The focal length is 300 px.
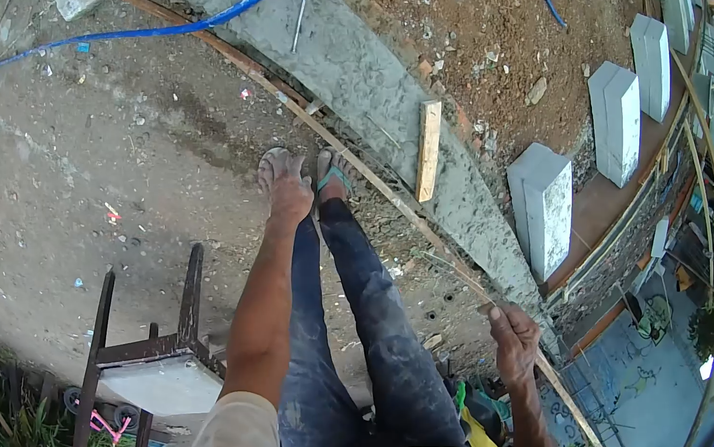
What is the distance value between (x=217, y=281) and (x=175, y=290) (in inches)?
8.26

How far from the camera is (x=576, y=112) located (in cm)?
98.0

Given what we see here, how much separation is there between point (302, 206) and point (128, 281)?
95.0 cm

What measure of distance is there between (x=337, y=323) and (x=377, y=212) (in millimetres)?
675

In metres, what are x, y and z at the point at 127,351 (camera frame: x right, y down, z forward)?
(-0.656, 0.389, 0.620)

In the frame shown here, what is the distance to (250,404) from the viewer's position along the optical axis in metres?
0.237

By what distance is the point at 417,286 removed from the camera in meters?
1.391

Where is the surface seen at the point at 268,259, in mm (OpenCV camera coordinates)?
(-127, 53, 418)

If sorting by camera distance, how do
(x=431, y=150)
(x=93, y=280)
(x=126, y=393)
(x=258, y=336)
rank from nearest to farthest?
(x=258, y=336) → (x=431, y=150) → (x=126, y=393) → (x=93, y=280)

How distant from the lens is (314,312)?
567 millimetres

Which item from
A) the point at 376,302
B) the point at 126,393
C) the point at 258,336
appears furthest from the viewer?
the point at 126,393

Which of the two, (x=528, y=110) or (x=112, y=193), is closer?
(x=112, y=193)

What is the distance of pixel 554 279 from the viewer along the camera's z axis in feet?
3.916

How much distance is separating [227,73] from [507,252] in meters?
0.921

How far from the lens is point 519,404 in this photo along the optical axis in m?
0.323

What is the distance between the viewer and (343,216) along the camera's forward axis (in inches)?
32.33

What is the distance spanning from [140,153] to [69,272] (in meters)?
0.723

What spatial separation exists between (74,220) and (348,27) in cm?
108.4

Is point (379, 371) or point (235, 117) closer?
point (379, 371)

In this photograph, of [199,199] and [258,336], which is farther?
[199,199]

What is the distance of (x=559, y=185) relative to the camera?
0.877 metres

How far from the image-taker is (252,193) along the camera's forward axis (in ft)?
2.845

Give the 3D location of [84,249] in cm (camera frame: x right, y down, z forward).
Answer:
(-102.8, 11.0, 77.8)
